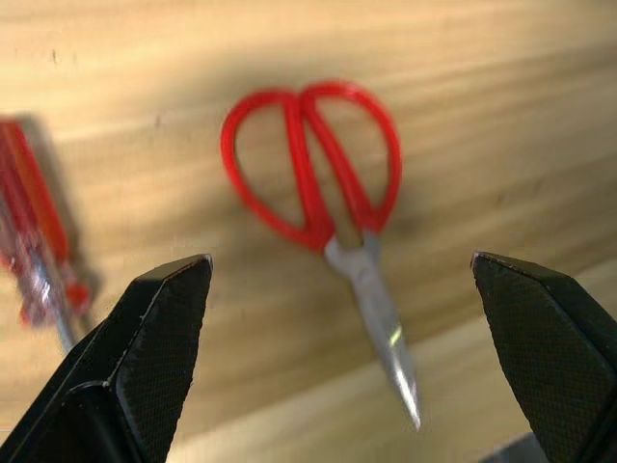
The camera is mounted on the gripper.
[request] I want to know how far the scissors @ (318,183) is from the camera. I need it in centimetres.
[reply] Estimated at 20.1 cm.
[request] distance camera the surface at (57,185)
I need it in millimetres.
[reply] About 174 mm from the camera.
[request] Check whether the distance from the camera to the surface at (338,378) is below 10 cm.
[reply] No
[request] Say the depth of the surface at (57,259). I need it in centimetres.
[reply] I'd say 15.8 cm.
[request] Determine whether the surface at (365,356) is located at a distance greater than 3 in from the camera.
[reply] Yes
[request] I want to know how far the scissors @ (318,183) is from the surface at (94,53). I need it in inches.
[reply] Estimated: 5.4 in.
